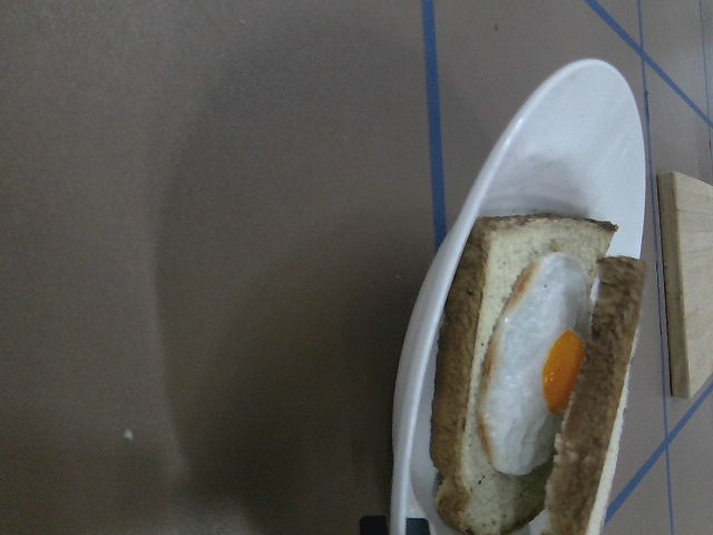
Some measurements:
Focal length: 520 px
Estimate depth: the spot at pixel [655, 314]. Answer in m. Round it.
Around 0.50 metres.
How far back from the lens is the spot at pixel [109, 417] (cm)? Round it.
Estimated at 13 centimetres.
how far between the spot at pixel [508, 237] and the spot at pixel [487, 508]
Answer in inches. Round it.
The distance is about 4 inches.
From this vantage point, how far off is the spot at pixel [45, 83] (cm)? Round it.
Somewhere near 12 centimetres.
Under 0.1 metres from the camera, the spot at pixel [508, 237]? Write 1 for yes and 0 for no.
0
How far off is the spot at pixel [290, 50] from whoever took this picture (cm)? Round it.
It's roughly 17 centimetres from the lens.
